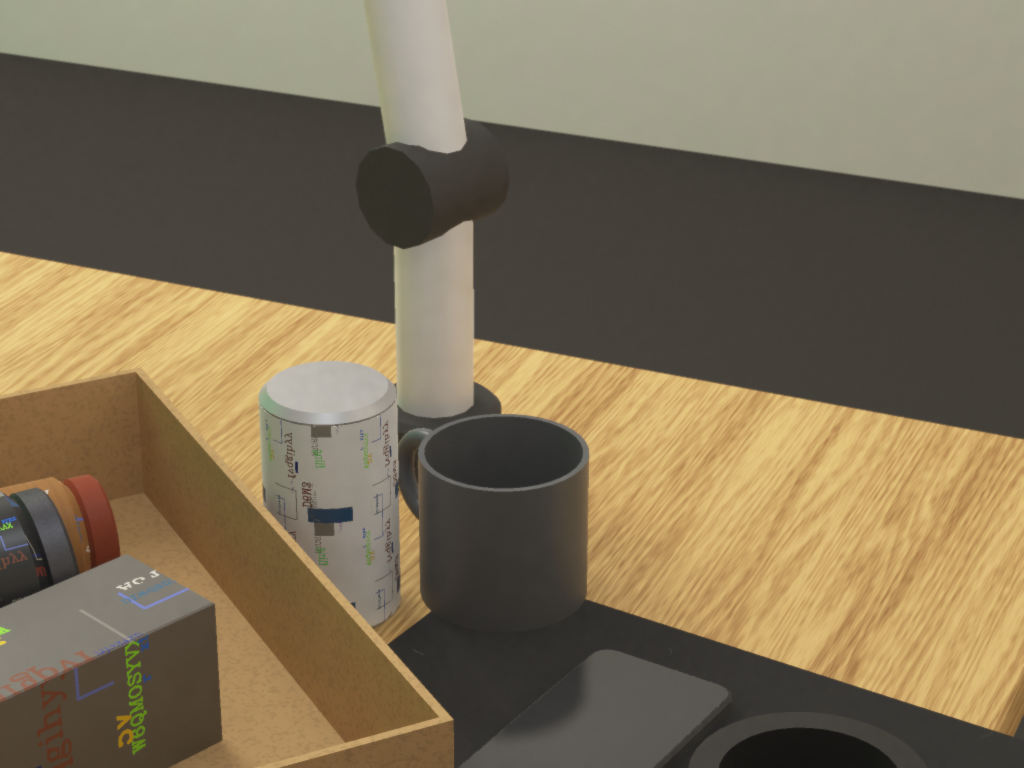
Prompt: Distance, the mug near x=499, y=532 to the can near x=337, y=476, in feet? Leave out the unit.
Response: 0.3

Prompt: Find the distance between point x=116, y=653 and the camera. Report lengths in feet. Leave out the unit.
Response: 3.6

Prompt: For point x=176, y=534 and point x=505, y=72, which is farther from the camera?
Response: point x=505, y=72

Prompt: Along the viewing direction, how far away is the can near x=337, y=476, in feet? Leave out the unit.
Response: 3.9

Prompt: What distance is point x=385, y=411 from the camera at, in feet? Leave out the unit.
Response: 3.9

